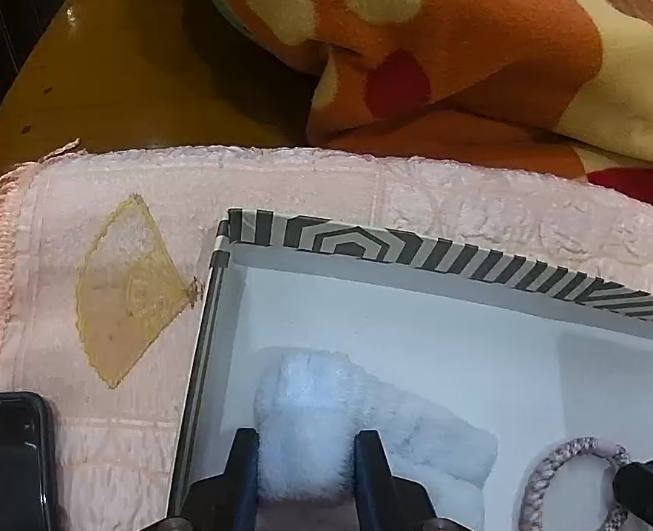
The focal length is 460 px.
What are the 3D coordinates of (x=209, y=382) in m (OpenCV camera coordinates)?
(-0.039, 0.039, 0.146)

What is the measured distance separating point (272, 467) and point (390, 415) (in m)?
0.037

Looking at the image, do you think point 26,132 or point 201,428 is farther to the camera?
point 26,132

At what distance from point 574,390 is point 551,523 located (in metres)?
0.058

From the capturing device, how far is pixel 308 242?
15.6 centimetres

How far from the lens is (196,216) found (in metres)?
0.165

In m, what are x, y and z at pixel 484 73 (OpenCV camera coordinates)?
(0.059, -0.075, 0.156)

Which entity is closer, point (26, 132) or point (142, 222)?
point (142, 222)

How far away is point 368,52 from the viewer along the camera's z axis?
0.154 meters

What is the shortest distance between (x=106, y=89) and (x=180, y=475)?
0.216 meters

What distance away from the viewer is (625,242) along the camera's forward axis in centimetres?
19.5

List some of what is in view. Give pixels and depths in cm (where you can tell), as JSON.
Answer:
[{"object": "fluffy pale-blue scrunchie", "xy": [313, 438], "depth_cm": 10.9}, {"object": "folded orange blanket", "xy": [461, 2], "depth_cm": 13.3}, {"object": "braided pink-grey hair tie", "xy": [572, 494]}, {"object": "pink mat", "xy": [76, 387], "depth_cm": 13.7}]

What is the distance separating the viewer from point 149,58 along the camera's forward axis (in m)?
0.244

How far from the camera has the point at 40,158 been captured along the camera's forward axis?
0.194 metres

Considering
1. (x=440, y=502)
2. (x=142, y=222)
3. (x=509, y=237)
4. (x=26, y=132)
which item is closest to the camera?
(x=440, y=502)

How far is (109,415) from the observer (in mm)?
136

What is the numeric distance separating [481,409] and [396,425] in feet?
0.193

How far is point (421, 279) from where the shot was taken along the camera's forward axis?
0.171 metres
